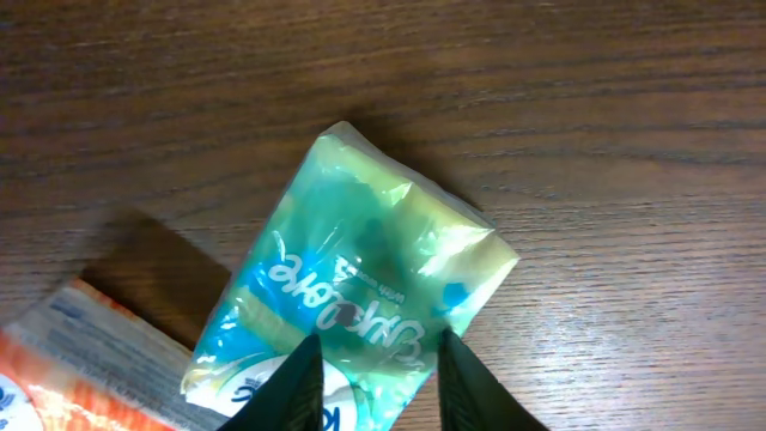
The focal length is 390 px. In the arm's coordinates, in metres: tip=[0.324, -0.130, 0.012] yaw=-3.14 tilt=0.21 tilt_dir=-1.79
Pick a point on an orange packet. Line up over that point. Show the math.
Orange packet: at (91, 358)
Where the gripper would land: (380, 353)
Error right in the picture ≈ -0.069 m
Error up in the picture ≈ 0.000 m
Picture right, in the arm's axes = (cos(yaw), sin(yaw)) = (cos(-3.14), sin(-3.14)) = (-1.000, -0.002)
Picture up, in the arm's axes = (-sin(yaw), cos(yaw)) = (0.002, -1.000)
Move = error right × picture right + error up × picture up = -0.069 × (-1.000, -0.002) + 0.000 × (0.002, -1.000) = (0.069, 0.000) m
Goal = tip + move = (0.324, -0.130) + (0.069, 0.000) = (0.393, -0.130) m
Distance to move = √(0.069² + 0.000²) = 0.069 m
Lined up already (within 0.02 m)? 0.069 ≥ 0.02, so no
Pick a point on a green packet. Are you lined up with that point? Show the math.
Green packet: at (358, 263)
Where the gripper would land: (380, 353)
Error right in the picture ≈ -0.005 m
Error up in the picture ≈ 0.026 m
Picture right, in the arm's axes = (cos(yaw), sin(yaw)) = (cos(-3.14), sin(-3.14)) = (-1.000, -0.002)
Picture up, in the arm's axes = (-sin(yaw), cos(yaw)) = (0.002, -1.000)
Move = error right × picture right + error up × picture up = -0.005 × (-1.000, -0.002) + 0.026 × (0.002, -1.000) = (0.005, -0.026) m
Goal = tip + move = (0.324, -0.130) + (0.005, -0.026) = (0.329, -0.156) m
Distance to move = √(0.005² + (-0.026)²) = 0.026 m
Lined up (within 0.02 m)? 0.026 ≥ 0.02, so no
